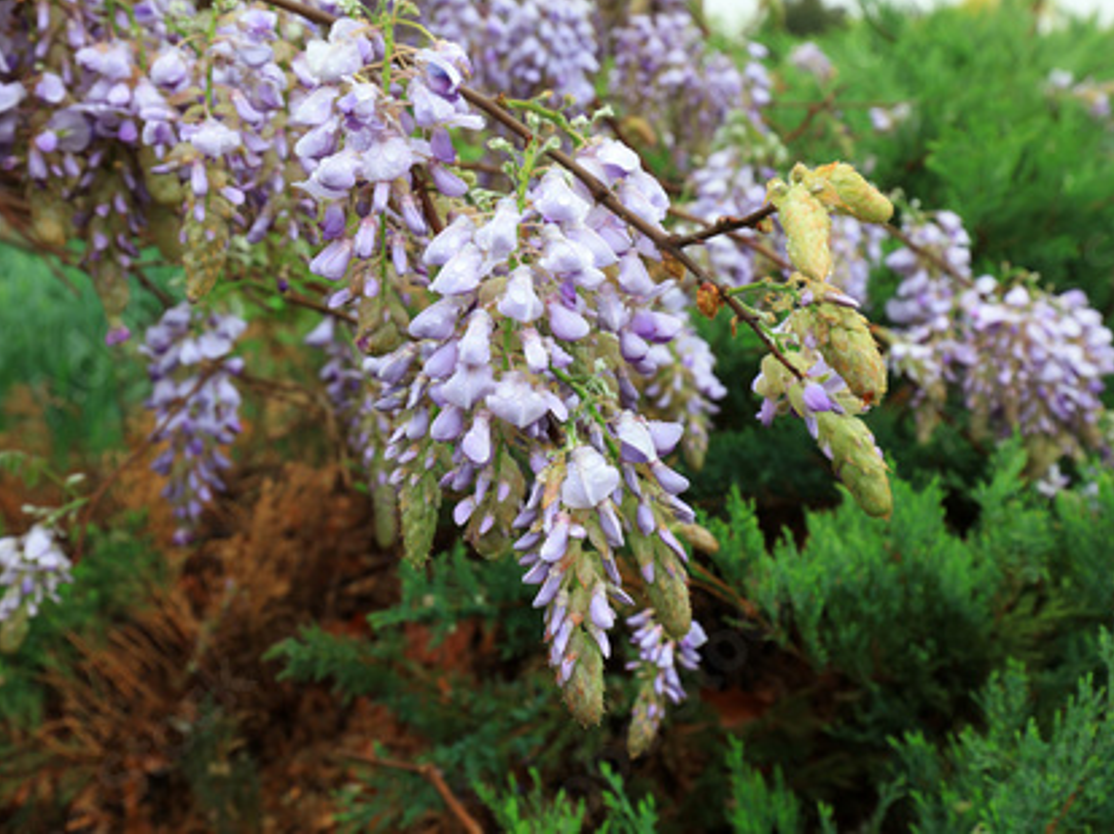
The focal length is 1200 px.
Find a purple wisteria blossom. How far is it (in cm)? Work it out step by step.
Location: (192, 407)
Edge pixels: (187, 542), (195, 310)
Size in pixels = √((195 - 187)² + (542 - 310)²) = 232 px
Real size ≈ 14.9 cm
Depth = focal length · real size / size in pixels = 1200 · 14.9 / 232 = 77.1 cm
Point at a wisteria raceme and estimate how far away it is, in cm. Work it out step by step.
Location: (536, 388)
Edge pixels: (531, 189), (579, 716)
Size in pixels = √((579 - 531)² + (716 - 189)²) = 529 px
Real size ≈ 18.9 cm
Depth = focal length · real size / size in pixels = 1200 · 18.9 / 529 = 42.9 cm
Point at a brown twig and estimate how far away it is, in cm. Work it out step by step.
Location: (633, 221)
Edge pixels: (461, 87), (797, 369)
Size in pixels = √((797 - 461)² + (369 - 87)²) = 439 px
Real size ≈ 16.8 cm
Depth = focal length · real size / size in pixels = 1200 · 16.8 / 439 = 45.9 cm
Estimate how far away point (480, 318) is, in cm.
41.5
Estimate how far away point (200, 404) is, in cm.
77.3
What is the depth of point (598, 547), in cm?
41.9
